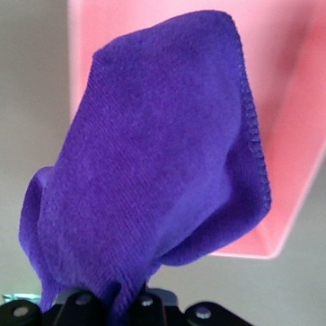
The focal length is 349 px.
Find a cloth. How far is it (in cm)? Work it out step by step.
Position in the image: (154, 173)
Opposite edges: (38, 276), (244, 69)
Span in the image = √((244 - 38)² + (276 - 69)²) = 292 px
True span ≈ 13.3 cm
Distance = focal length × true span / span in the image = 349 × 13.3 / 292 = 15.9 cm
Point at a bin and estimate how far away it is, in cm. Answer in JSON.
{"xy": [307, 94], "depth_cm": 36.2}
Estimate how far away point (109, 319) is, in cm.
12.0
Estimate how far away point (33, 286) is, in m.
0.610
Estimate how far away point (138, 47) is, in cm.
15.4
